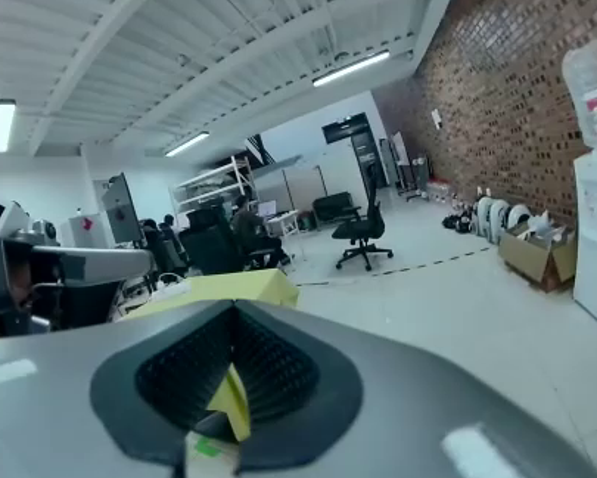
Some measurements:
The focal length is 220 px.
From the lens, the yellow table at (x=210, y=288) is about 1.1m away.
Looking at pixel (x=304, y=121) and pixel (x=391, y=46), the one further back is pixel (x=304, y=121).
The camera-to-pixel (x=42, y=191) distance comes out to 1.9m.
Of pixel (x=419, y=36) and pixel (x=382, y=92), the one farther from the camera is pixel (x=382, y=92).
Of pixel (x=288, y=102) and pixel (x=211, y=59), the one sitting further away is pixel (x=288, y=102).
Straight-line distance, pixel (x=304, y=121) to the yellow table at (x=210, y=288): 5.2m.
